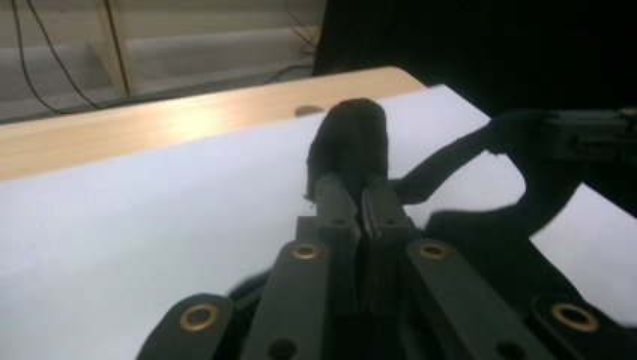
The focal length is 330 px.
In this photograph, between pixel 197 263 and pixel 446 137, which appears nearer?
pixel 197 263

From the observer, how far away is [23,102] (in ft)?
3.921

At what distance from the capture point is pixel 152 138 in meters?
0.343

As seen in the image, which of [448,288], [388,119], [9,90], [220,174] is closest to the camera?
[448,288]

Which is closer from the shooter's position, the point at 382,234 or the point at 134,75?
the point at 382,234

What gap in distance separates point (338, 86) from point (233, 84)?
1220 mm

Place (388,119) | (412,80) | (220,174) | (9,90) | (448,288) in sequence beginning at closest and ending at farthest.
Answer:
(448,288) → (220,174) → (388,119) → (412,80) → (9,90)

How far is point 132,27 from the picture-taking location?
47.70 inches

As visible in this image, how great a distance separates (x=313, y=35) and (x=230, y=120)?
172.8cm

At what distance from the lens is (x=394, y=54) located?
1121 millimetres

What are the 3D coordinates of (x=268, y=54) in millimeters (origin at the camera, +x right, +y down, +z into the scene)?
(-290, -717, 1858)

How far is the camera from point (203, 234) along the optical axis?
0.835 ft

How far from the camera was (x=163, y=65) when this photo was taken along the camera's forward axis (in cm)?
157.8

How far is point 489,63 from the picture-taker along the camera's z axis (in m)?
0.870

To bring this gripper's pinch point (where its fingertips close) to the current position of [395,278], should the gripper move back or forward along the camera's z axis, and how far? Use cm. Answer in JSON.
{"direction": "back", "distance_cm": 3.6}

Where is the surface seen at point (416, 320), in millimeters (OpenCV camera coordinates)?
(20, 29, 67)

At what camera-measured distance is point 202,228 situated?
258mm

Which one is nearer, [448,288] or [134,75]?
[448,288]

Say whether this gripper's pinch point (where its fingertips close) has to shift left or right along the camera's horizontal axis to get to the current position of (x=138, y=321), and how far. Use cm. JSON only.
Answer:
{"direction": "left", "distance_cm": 12.3}

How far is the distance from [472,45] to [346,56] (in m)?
0.522

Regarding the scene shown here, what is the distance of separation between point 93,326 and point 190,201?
0.108m

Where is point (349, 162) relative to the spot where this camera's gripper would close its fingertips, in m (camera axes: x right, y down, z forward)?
(0.001, -0.014, 0.004)

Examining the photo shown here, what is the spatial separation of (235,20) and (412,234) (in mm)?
1585

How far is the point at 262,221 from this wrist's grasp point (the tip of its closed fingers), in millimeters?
174

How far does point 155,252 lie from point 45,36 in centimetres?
123.8

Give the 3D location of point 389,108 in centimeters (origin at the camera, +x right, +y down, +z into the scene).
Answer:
(9.7, -9.7, 44.5)

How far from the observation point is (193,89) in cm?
149.9
